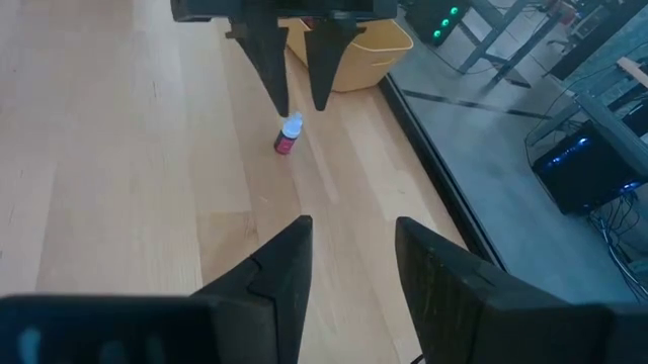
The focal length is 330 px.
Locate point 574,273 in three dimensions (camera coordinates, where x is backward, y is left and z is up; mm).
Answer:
(-2031, -1571, -589)

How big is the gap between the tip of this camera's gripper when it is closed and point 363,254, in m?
0.206

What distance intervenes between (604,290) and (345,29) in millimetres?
2644

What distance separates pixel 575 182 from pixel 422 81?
134.3 centimetres

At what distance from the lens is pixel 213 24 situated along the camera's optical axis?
1.418ft

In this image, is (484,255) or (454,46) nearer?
(484,255)

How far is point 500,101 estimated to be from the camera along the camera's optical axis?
3215mm

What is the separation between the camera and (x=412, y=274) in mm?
90

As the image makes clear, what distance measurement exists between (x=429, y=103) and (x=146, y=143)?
2542 mm

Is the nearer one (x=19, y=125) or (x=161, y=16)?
(x=19, y=125)

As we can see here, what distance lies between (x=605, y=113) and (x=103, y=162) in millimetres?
3011

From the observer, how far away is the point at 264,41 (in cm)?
24.9

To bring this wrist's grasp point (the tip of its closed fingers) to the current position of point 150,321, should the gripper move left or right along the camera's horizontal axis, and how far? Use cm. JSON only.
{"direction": "left", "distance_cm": 2.9}

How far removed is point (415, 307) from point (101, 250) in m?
0.215

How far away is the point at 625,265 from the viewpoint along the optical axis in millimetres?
2323

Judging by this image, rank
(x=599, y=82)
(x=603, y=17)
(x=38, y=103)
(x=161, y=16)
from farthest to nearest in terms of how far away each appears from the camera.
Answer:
(x=603, y=17) > (x=599, y=82) > (x=161, y=16) > (x=38, y=103)

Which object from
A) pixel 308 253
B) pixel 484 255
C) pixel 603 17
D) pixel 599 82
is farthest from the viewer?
pixel 603 17

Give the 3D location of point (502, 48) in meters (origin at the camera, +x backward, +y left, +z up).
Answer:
(-3.344, -1.842, 1.352)

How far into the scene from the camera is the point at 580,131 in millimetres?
2354

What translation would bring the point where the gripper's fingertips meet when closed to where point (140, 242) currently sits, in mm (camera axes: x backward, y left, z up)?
(-120, 139, -26)

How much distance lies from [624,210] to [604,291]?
27.16 inches

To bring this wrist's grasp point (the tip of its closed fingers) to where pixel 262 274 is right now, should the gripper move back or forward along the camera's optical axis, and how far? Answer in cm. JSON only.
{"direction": "back", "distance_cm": 4.2}

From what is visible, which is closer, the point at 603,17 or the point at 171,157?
the point at 171,157

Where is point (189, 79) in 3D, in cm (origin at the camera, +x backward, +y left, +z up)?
(-35.0, 14.3, 10.7)

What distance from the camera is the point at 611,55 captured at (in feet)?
10.843

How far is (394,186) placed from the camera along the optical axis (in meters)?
0.386

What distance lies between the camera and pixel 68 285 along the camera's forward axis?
0.197 m
